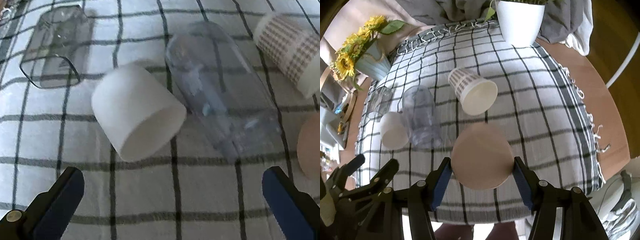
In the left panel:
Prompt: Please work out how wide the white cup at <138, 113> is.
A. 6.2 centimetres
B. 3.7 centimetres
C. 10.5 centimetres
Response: A

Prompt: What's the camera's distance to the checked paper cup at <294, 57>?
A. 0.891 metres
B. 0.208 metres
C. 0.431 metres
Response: B

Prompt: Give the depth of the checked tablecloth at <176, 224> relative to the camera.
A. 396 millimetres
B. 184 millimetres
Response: B

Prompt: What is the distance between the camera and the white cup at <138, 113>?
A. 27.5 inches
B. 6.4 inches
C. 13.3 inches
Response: B

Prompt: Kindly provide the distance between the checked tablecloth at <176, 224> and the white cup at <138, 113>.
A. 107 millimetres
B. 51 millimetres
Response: A

